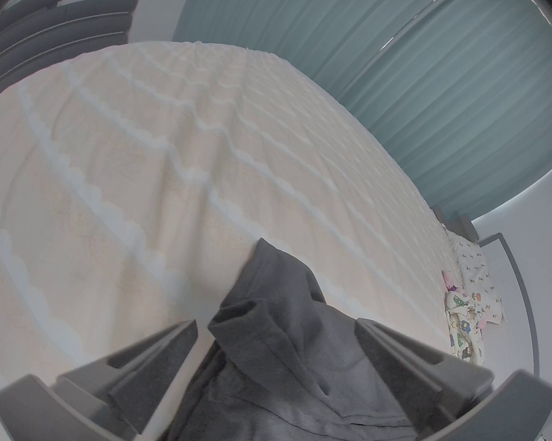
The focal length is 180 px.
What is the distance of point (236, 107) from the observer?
0.25 m

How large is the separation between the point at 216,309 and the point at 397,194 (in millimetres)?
630

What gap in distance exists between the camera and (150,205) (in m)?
0.11

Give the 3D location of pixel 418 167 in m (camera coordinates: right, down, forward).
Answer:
(1.164, -0.461, 1.192)

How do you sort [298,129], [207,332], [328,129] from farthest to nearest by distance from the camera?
[328,129] → [298,129] → [207,332]

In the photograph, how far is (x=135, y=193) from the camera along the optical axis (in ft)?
0.36

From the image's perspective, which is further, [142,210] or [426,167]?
[426,167]

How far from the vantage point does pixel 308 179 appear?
242mm

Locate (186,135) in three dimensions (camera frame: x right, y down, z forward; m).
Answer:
(-0.093, -0.090, 0.165)

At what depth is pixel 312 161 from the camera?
27.8 cm

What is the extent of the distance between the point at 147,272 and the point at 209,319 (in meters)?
0.05

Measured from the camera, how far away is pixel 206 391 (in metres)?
0.07

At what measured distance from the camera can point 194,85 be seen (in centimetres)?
22.7

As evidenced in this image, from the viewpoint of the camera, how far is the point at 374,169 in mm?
494

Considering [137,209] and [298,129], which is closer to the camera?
[137,209]

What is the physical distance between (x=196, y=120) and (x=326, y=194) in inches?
7.64

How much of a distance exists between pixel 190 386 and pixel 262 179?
192 mm

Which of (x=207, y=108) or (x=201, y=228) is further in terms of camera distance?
(x=207, y=108)

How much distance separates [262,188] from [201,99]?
168mm

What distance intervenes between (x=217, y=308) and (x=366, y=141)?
2.676 ft

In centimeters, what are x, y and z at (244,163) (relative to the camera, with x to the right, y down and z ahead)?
(-3.5, -6.3, 19.1)

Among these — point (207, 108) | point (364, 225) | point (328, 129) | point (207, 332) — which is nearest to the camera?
point (207, 332)

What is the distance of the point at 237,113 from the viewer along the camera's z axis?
0.24m
